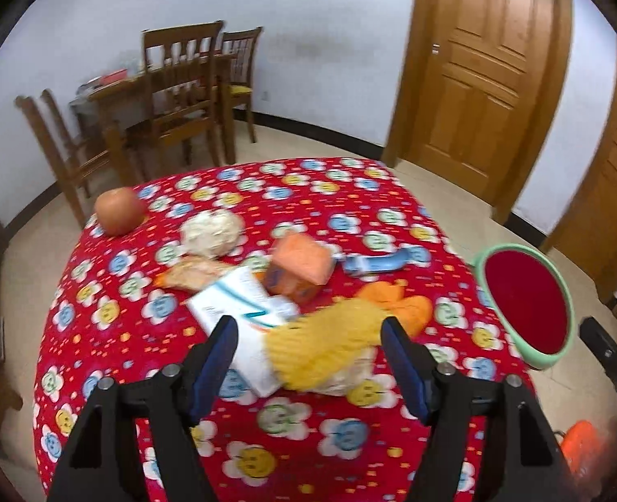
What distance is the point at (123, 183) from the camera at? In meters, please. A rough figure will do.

Approximately 0.95 meters.

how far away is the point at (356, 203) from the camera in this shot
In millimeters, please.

Approximately 350 millimeters.

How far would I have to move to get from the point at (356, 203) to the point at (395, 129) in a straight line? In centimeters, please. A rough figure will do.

Approximately 140 centimeters.

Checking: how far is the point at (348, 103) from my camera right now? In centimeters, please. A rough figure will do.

Approximately 152 centimeters.

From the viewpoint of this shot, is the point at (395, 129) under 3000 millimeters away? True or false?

True.

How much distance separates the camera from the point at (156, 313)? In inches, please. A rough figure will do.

Approximately 8 inches.

